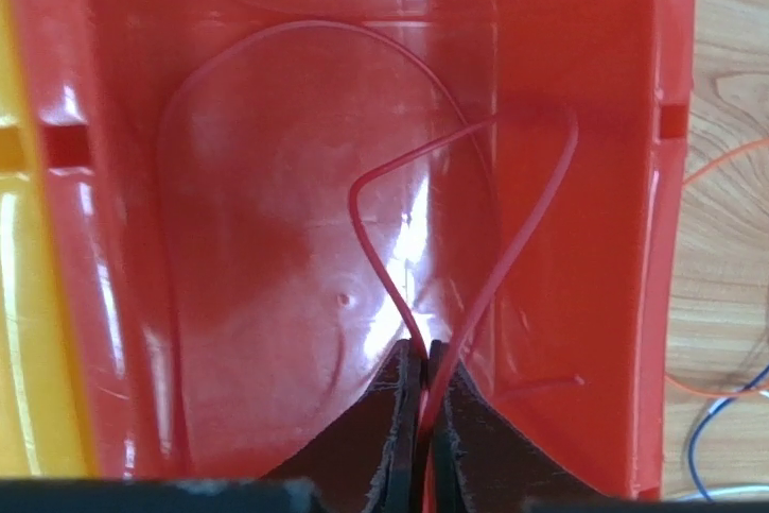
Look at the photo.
After exchanging the two side halves of this picture, would the right half contain the part of the red plastic bin at (208, 150)? Answer in JSON. Answer: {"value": "yes"}
Moving the red plastic bin at (208, 150) which way, left or right, would make it less off-centre in the picture? Answer in JSON. Answer: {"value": "right"}
